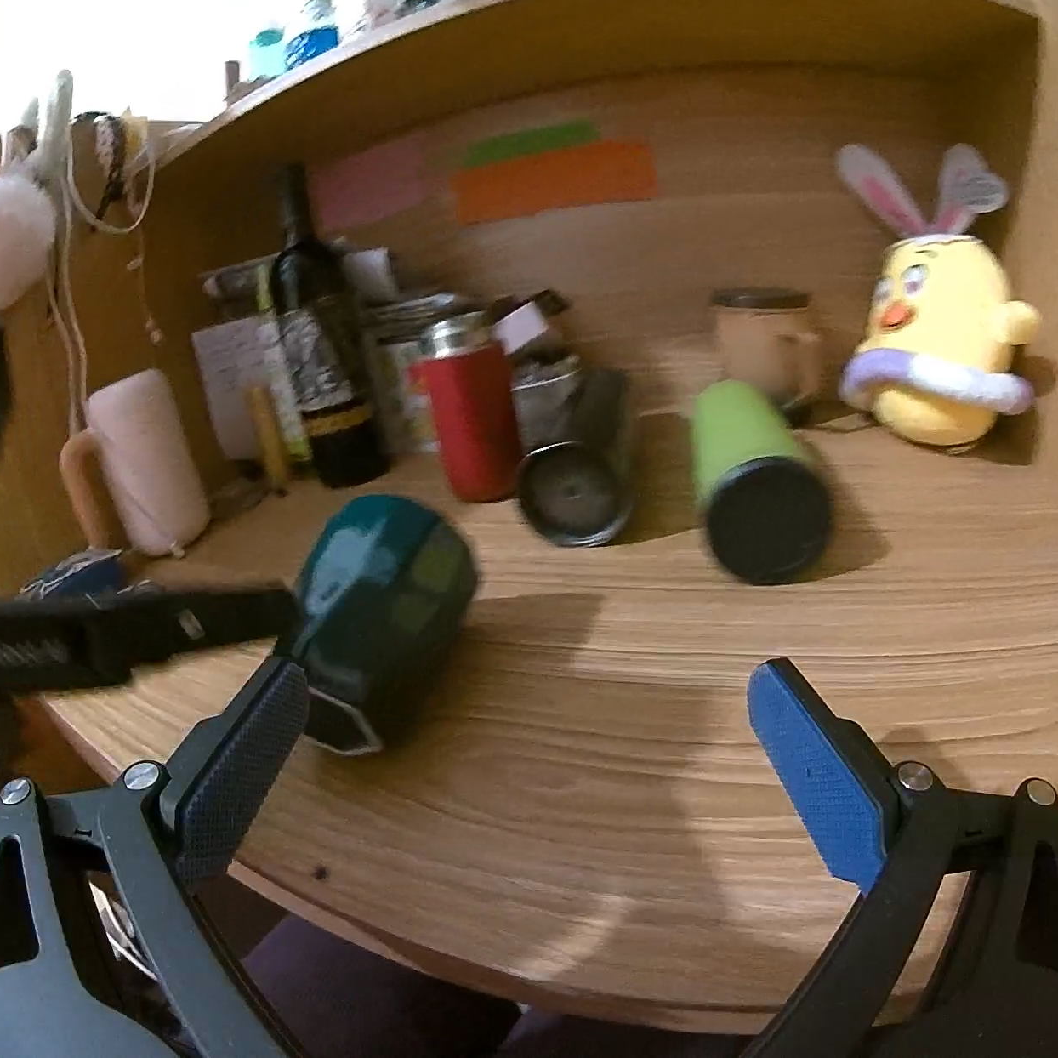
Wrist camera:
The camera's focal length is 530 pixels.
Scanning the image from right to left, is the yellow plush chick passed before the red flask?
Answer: Yes.
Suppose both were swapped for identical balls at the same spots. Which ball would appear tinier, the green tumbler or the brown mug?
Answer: The brown mug.
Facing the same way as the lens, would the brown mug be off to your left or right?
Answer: Right.
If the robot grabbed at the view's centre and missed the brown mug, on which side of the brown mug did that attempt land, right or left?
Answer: Left.
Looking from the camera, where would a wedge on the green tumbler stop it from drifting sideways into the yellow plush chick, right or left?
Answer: Right.
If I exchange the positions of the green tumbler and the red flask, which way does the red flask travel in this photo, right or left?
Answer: Right.
